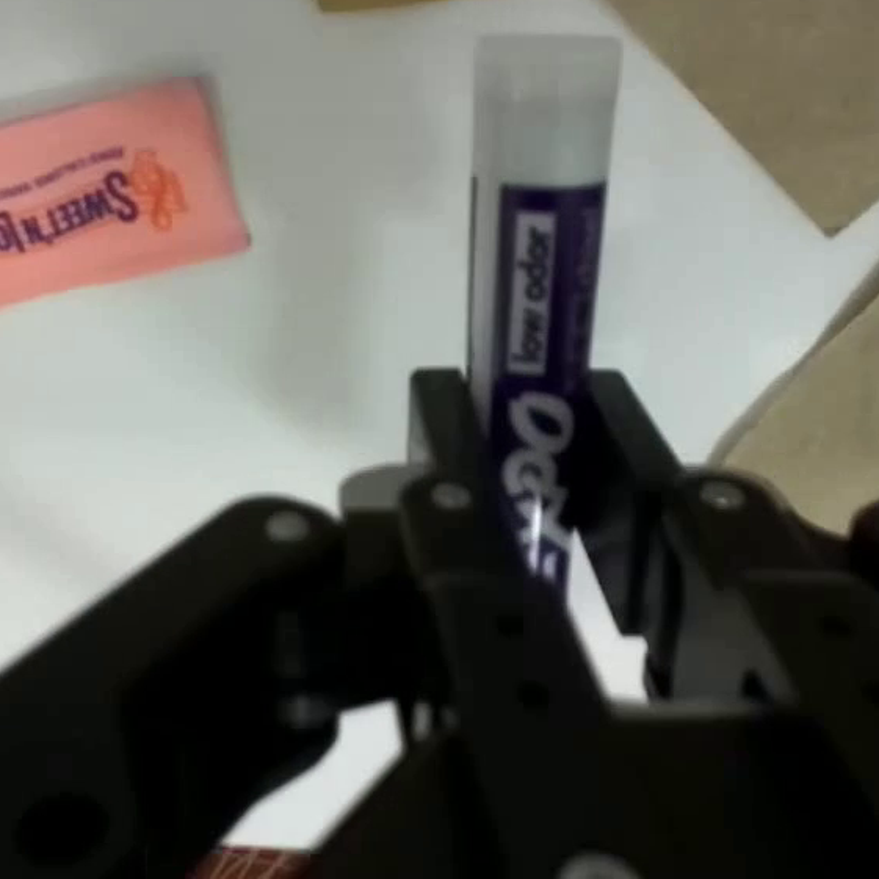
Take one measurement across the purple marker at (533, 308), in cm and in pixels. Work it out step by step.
Physical size ≈ 1.6 cm
Edge pixels: (471, 302), (593, 314)
Size in pixels = √((593 − 471)² + (314 − 302)²) = 123 px
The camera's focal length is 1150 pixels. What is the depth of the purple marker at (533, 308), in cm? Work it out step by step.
Depth = focal length × physical size ÷ size in pixels = 1150 × 1.6 ÷ 123 = 15.0 cm
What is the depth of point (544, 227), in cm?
15.0
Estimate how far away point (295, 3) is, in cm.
19.7
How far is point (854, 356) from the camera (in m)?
0.22
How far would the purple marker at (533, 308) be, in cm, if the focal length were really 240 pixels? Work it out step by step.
Depth = focal length × physical size ÷ size in pixels = 240 × 1.6 ÷ 123 = 3.1 cm
